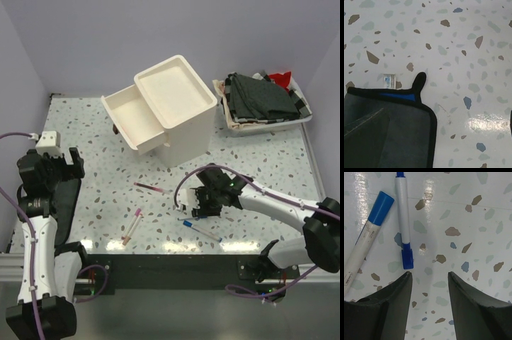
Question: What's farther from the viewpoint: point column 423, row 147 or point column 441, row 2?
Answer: point column 441, row 2

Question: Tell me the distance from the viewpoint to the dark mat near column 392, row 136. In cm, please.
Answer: 33.3 centimetres

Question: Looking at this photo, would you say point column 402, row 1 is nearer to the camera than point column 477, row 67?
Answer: no

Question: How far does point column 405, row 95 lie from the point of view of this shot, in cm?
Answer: 35.3 centimetres

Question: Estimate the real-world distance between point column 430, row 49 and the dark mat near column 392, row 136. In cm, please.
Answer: 16.1 centimetres

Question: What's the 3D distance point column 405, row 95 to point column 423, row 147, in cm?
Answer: 8.8 centimetres

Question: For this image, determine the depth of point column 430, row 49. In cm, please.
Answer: 38.2 centimetres

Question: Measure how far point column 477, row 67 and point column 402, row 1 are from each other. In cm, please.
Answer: 19.8 centimetres

